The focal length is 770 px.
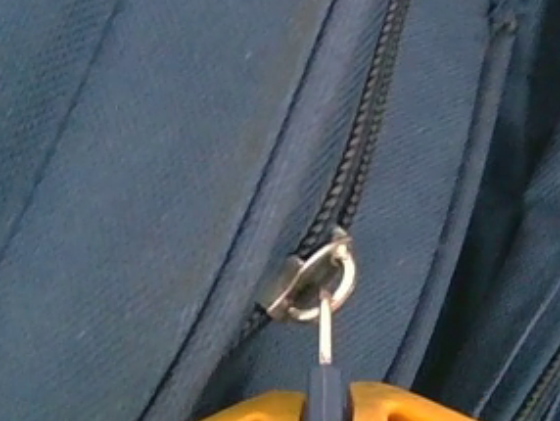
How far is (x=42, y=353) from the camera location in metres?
0.089

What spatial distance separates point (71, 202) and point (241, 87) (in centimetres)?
2.4

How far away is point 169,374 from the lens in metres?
0.087

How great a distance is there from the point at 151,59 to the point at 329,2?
0.074 ft

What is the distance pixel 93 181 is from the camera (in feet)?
0.298

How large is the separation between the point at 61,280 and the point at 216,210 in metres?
0.020

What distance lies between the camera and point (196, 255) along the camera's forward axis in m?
0.088

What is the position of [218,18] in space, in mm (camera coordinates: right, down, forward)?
(-7, -23, 92)

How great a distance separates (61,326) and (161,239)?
0.015 meters

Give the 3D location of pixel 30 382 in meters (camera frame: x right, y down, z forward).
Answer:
(-0.028, 0.019, 0.089)

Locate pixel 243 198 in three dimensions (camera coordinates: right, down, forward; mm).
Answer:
(-4, -1, 88)

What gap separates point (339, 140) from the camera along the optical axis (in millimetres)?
94

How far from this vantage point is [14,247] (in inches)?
3.57

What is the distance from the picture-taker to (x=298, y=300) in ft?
0.310

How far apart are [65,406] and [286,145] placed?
38 millimetres

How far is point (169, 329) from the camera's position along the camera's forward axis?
8.7 cm

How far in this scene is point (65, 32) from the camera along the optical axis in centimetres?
9.1
